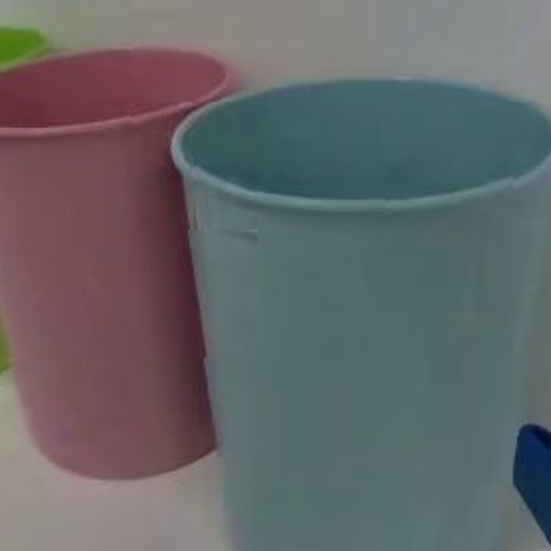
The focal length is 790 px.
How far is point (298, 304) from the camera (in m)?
0.296
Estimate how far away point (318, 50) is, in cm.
44.3
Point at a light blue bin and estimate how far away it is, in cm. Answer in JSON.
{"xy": [366, 298], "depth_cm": 28.5}
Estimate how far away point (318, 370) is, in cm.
30.7
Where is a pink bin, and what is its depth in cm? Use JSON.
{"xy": [76, 200], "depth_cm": 38.5}
